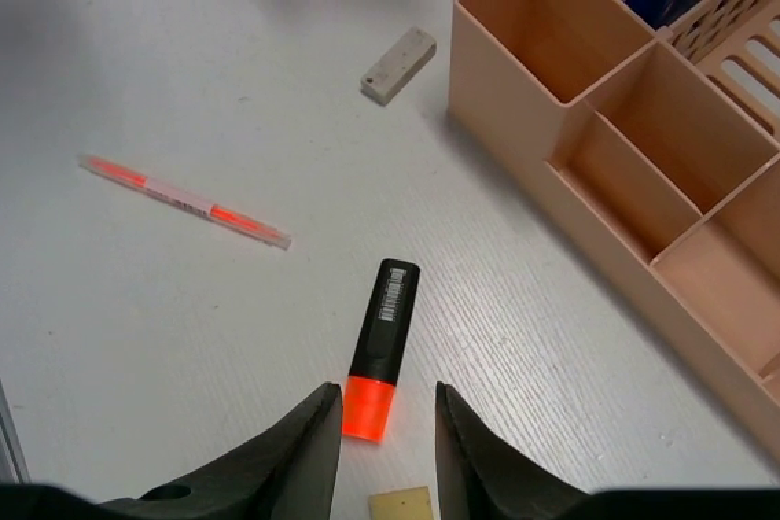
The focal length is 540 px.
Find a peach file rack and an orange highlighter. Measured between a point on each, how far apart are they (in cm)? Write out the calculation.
Peach file rack: pixel (701, 188), depth ≈ 29.3 cm
Orange highlighter: pixel (376, 360), depth ≈ 29.8 cm
Offset across the image ≈ 20.2 cm
Depth offset = 29.8 - 29.3 = 0.5 cm
Total distance = √(offset across the image² + depth offset²) = √(20.2² + 0.5²) = 20.2 cm
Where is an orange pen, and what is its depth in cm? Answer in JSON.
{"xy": [114, 172], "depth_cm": 34.2}
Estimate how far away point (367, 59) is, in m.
0.362
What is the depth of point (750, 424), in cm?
29.3
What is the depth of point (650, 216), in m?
0.295
